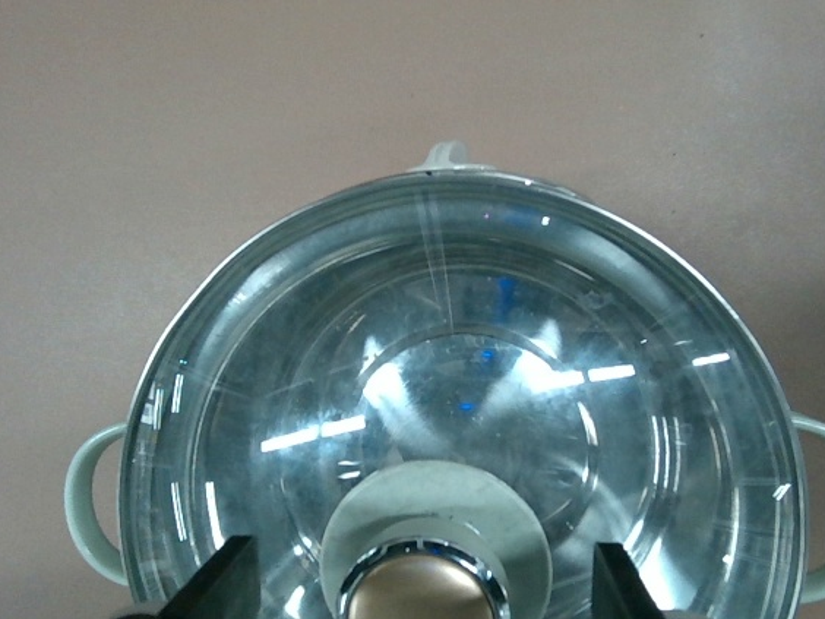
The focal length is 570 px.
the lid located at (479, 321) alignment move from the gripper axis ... right 1.7 cm, up 7.1 cm
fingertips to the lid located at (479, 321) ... 11.2 cm
